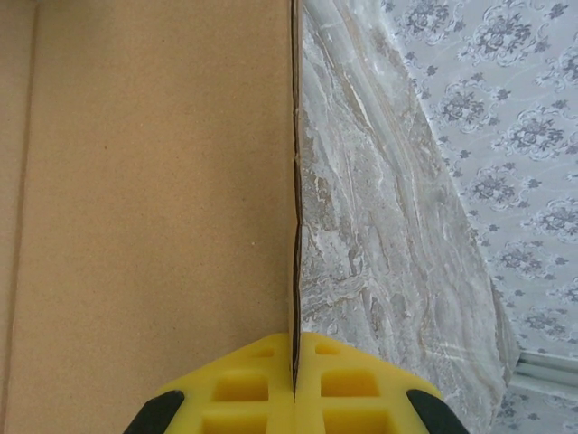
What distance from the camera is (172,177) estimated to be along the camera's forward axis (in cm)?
15.2

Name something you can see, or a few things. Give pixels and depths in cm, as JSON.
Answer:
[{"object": "cardboard panel", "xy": [154, 182], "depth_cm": 15.5}]

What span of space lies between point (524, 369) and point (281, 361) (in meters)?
0.643

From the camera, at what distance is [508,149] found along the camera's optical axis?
16.65 inches

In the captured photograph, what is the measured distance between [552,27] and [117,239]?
1.397 ft

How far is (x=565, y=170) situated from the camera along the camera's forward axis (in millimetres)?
395

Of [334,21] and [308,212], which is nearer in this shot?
[308,212]

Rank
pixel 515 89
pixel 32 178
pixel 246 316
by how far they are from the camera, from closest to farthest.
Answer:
1. pixel 246 316
2. pixel 32 178
3. pixel 515 89

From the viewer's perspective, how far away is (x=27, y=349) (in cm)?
17.7

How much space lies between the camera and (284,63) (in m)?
0.136

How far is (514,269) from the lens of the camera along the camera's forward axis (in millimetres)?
503

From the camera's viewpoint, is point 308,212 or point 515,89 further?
point 515,89

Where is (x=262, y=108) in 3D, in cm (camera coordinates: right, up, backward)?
(-1.1, 4.2, -13.8)

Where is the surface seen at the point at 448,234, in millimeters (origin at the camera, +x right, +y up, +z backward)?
(200, -22, -444)

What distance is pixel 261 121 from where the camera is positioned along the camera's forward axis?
0.453 ft

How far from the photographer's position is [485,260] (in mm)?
527

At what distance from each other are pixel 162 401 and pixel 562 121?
1.519 feet

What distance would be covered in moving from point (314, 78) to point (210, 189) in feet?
0.749
